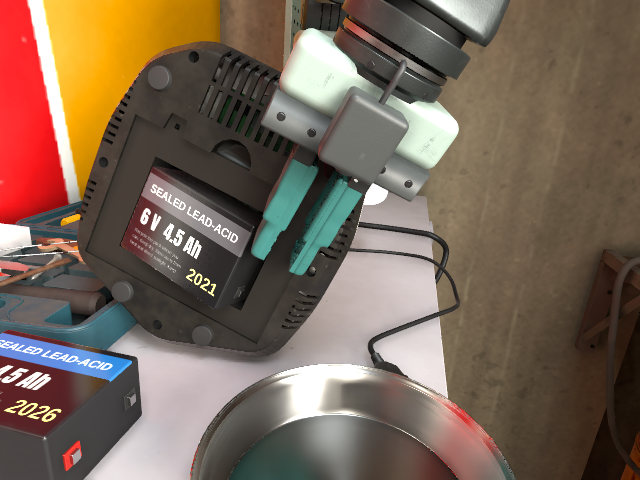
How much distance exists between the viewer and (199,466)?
0.612 feet

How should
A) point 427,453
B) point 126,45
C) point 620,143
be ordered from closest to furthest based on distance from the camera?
point 427,453 < point 126,45 < point 620,143

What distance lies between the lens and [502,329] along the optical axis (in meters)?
1.103

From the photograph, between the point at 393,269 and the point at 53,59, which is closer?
the point at 393,269

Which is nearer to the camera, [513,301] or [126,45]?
[126,45]

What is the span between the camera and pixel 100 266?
321 mm

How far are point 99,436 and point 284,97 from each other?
0.209 metres

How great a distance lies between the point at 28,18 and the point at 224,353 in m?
0.530

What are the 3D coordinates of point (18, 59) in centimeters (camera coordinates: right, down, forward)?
(-39.2, -23.4, 53.3)

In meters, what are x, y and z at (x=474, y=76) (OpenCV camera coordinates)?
(0.355, -0.376, 0.943)

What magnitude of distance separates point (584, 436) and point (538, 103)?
0.913m

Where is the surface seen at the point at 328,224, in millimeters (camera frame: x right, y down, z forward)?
(5, -10, 255)

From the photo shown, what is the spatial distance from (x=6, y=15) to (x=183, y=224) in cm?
44.8

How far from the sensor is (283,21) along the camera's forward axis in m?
1.000

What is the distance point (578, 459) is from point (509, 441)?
187mm

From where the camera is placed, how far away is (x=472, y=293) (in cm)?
109.3

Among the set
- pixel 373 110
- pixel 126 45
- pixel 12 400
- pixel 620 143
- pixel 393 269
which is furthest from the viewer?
pixel 620 143

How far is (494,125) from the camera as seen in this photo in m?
0.964

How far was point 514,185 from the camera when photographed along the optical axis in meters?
0.992

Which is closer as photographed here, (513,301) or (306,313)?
(306,313)

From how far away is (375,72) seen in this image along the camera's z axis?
0.193m

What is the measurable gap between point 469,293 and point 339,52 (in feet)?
3.294

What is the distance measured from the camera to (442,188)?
1.031 meters
